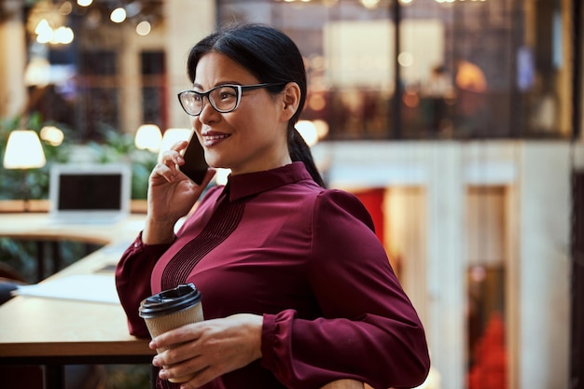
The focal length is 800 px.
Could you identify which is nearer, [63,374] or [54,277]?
[63,374]

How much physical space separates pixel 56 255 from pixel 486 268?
8.47 metres

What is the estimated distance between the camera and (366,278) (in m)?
1.38

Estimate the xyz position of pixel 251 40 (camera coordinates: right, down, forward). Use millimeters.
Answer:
(-76, -289, 1510)

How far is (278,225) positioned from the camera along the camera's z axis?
1467 millimetres

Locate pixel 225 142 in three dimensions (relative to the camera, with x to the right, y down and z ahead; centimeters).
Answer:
(-13, -10, 153)

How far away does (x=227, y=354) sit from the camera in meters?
1.30

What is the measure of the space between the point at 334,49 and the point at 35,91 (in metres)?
4.61

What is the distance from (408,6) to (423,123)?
5.95 ft

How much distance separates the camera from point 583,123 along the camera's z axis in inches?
441

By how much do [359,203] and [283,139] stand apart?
23cm

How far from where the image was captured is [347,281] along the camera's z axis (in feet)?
4.50

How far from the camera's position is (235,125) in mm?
1510

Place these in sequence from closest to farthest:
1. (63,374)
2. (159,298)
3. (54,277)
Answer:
(159,298) < (63,374) < (54,277)

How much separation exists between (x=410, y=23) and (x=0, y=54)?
6.21 metres

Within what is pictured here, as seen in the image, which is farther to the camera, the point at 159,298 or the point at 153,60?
the point at 153,60

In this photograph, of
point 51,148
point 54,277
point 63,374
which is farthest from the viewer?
point 51,148

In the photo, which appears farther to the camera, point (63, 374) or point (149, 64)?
point (149, 64)

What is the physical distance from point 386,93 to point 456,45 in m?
1.34

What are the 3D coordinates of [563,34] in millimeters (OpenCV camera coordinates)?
(3964, -2339, 11711)

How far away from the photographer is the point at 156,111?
467 inches

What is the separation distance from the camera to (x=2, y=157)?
7.29m

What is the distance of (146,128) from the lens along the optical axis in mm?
8188
